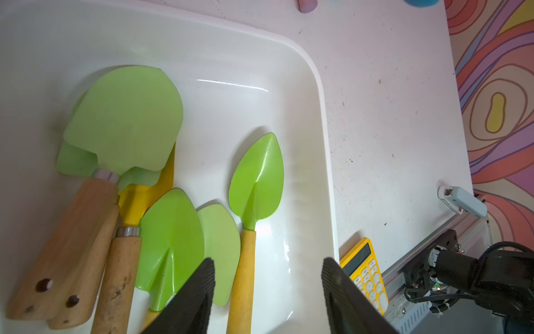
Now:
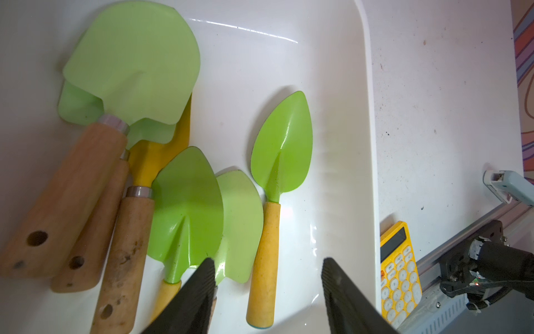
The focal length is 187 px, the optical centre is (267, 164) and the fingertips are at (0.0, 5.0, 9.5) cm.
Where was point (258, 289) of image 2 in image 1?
[235, 310]
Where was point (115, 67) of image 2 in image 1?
[109, 126]
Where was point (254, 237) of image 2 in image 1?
[231, 263]
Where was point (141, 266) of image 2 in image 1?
[130, 298]
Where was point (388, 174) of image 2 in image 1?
[353, 196]
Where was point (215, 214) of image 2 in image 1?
[197, 244]
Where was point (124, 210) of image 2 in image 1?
[114, 249]
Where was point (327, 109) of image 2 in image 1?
[294, 145]
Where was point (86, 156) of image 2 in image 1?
[84, 209]
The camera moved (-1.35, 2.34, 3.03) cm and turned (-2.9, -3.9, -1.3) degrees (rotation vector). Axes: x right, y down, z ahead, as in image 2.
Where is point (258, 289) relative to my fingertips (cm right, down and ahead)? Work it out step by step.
Same point in image 1: (235, 310)
Lens distortion: small
Without the rotation = (235, 310) rotated by (2.9, 3.9, 1.3) degrees = (246, 293)
Parallax in x = 246 - 258 = -12 px
Pixels from centre = 246 - 267 = -21 px
Depth = (focal length * move right - pixels from centre * move ahead) / parallax = (187 * (-1.35) - (-21) * 3.03) / (-12) = (-252.45 - (-63.63)) / (-12) = -188.82 / (-12) = 15.7 cm
Right of the camera ~ -0.8 cm
Down from the camera ~ 9.8 cm
Offset = (right, down, depth) - fingertips = (-0.8, 9.8, 15.7) - (0.0, 5.0, 9.5) = (-0.8, 4.8, 6.2) cm
Would the fingertips close on that exact spot? no
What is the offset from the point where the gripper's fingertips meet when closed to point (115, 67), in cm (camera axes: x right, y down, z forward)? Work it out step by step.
Same point in image 1: (109, 126)
Lens distortion: small
Without the rotation = (109, 126) rotated by (2.9, 3.9, 1.3) degrees = (129, 115)
Parallax in y = 115 - 67 = 48 px
Pixels from centre = 115 - 164 = -49 px
Depth = (focal length * move down - pixels from centre * move ahead) / parallax = (187 * 2.34 - (-49) * 3.03) / 48 = (437.58 - (-148.47)) / 48 = 586.05 / 48 = 12.2 cm
Right of the camera ~ -10.0 cm
Down from the camera ~ -6.0 cm
Offset = (right, down, depth) - fingertips = (-10.0, -6.0, 12.2) - (0.0, 5.0, 9.5) = (-10.0, -11.0, 2.7) cm
Would the fingertips close on that exact spot? no
